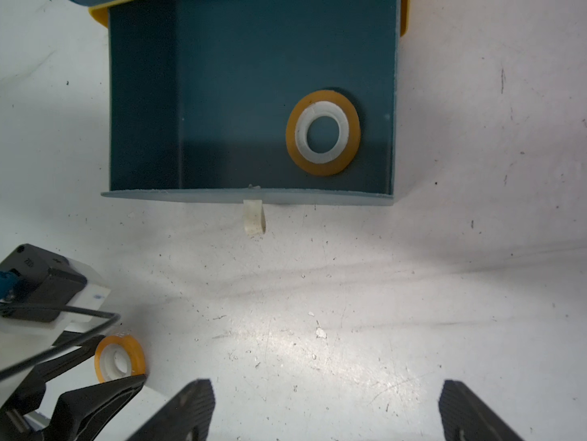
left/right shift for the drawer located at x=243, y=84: 7.0 centimetres left
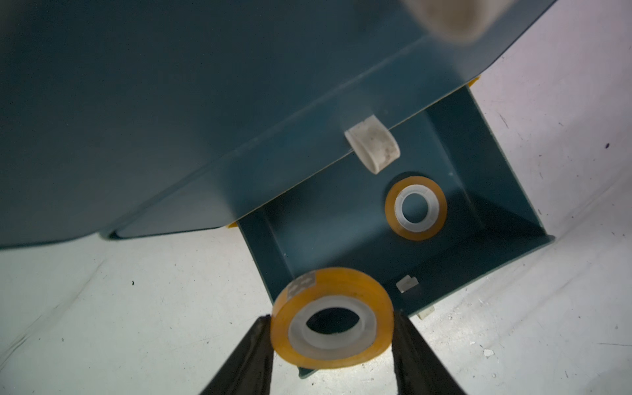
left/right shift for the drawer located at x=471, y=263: 11.0 centimetres right
